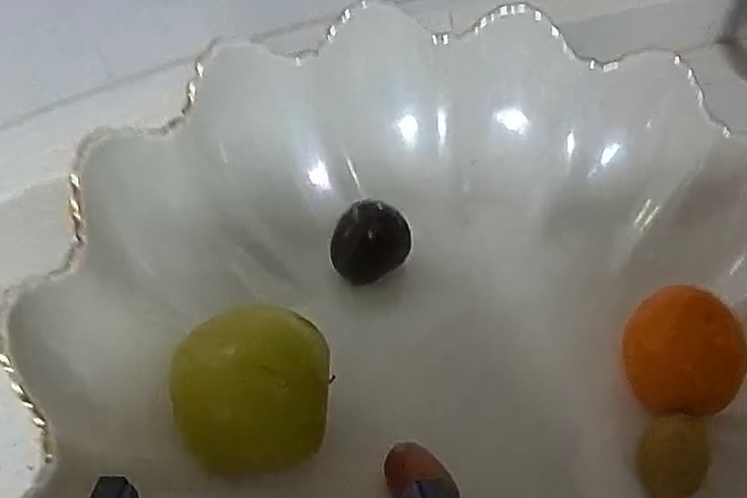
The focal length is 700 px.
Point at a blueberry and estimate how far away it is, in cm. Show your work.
Location: (369, 245)
Opposite edges: (331, 262), (404, 219)
Size in pixels = √((404 − 331)² + (262 − 219)²) = 85 px
Real size ≈ 3.0 cm
Distance from the camera = focal length × real size / size in pixels = 700 × 3.0 / 85 = 24.7 cm
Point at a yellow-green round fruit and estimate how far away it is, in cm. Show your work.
Location: (250, 378)
Opposite edges: (249, 306), (249, 473)
Size in pixels = 473 − 306 = 167 px
Real size ≈ 4.6 cm
Distance from the camera = focal length × real size / size in pixels = 700 × 4.6 / 167 = 19.3 cm
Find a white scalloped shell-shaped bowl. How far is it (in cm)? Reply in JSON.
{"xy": [559, 188], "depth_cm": 25.7}
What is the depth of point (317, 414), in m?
0.19
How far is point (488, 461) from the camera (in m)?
0.21
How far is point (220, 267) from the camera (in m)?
0.24
